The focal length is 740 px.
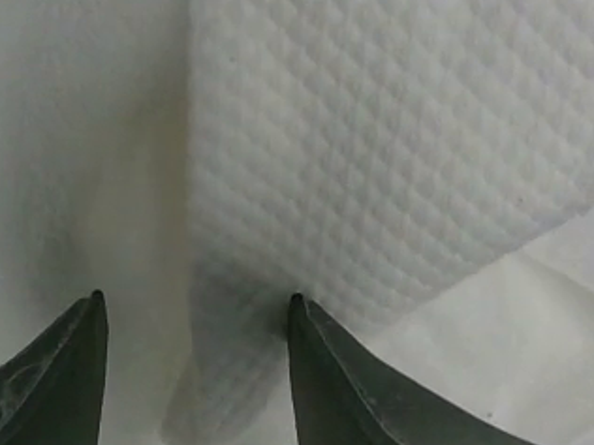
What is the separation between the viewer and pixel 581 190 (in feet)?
0.43

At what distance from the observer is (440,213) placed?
132 millimetres

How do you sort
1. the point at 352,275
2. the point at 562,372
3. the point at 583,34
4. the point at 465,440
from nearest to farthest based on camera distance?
the point at 465,440 < the point at 583,34 < the point at 352,275 < the point at 562,372

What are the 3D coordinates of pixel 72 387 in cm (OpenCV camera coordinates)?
(-3.4, 2.5, 10.7)

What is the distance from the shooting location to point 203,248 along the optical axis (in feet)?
0.43

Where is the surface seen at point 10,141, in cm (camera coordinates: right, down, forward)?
(-6.4, -1.8, 15.7)

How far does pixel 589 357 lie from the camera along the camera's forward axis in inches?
13.94

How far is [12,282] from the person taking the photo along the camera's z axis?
0.17m

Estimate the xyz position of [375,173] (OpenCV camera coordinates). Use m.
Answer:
(0.013, -0.008, 0.128)

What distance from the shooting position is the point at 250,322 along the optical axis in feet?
0.47

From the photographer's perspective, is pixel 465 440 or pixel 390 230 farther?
pixel 390 230

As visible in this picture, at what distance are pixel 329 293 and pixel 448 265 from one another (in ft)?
0.07

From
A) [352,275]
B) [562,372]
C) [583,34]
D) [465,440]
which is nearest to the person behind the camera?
[465,440]

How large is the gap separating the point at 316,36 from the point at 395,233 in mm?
39

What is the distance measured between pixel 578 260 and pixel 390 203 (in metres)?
0.24

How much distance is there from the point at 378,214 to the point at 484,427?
0.165ft

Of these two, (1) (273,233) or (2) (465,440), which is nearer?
(2) (465,440)

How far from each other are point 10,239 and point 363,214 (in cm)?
8.4

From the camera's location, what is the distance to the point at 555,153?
5.03 inches

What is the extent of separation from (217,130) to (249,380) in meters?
0.06

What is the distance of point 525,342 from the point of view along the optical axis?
32.1cm

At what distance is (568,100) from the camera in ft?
0.40
